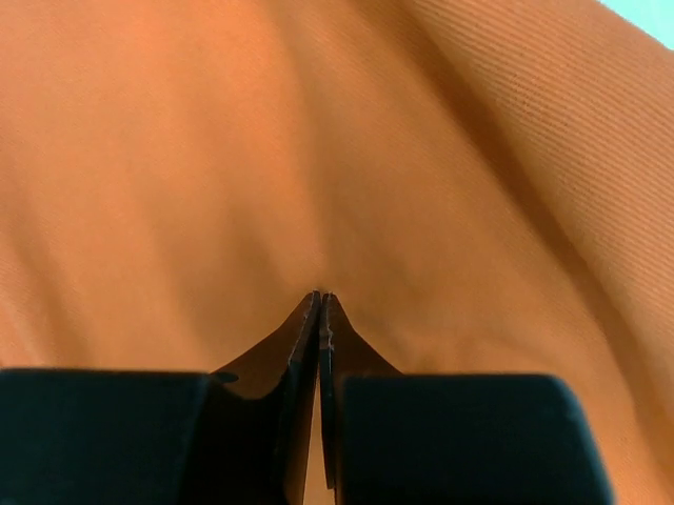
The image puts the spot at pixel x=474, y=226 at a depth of 133mm.
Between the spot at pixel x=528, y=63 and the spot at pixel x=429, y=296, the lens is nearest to the spot at pixel x=528, y=63.
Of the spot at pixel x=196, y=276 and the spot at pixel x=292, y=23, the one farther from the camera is the spot at pixel x=196, y=276.
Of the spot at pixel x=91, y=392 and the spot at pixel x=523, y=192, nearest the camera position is the spot at pixel x=91, y=392.
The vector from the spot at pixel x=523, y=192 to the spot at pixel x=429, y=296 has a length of 45mm.
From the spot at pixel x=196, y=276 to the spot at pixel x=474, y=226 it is 100mm.
